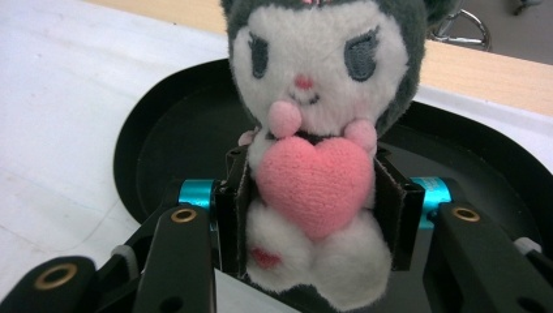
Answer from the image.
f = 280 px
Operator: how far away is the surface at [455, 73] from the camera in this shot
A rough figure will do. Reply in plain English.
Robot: About 27 cm from the camera.
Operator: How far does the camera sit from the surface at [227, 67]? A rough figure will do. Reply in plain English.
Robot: Looks like 24 cm.
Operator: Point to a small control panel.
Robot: I can't spot any small control panel.
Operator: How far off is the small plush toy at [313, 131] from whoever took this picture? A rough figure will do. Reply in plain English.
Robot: Its depth is about 8 cm.
